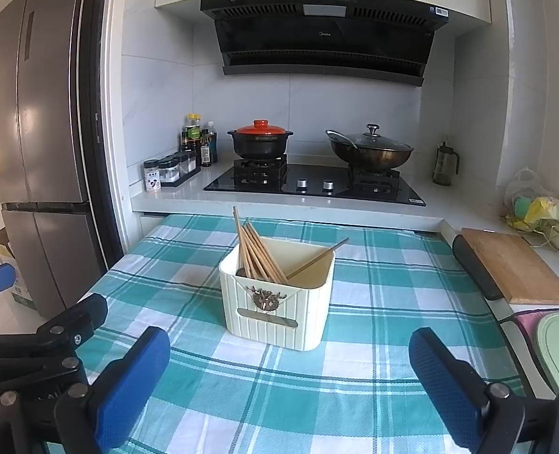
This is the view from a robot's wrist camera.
Q: how far away is the surface at (321, 158) from the camera in this shot
I need it in mm. A rough figure will do. Reply in plain English.
A: 1347mm.
Q: Distance between the surface at (102, 47) and the surface at (408, 284) please
I need it in mm. A rough figure will do. Reply in plain English.
A: About 1079mm.
Q: Give an estimate of the distance between the surface at (73, 333) and the surface at (252, 12). I need it in mm. A rough figure will do. Reply in plain English.
A: My estimate is 1181mm.
Q: Estimate the camera's range to the surface at (357, 60). I need it in mm. A rough figure will do. Reply in plain English.
A: Approximately 1039mm.
Q: Tell me the depth offset from the surface at (102, 47) to the surface at (389, 93). I need it in mm. A rough figure will do. Reply in plain English.
A: The surface at (389, 93) is 526mm farther back.
Q: Quick one: depth of the surface at (408, 284) (mm)? A rough figure will do. Reply in plain English.
A: 585mm from the camera.
Q: Say the depth of the surface at (73, 333). I need it in mm. A rough figure will do. Reply in plain English.
A: Around 101mm.
Q: Please verify whether the lens is less than 2000mm from the surface at (252, 12). (Y/N)
A: Y
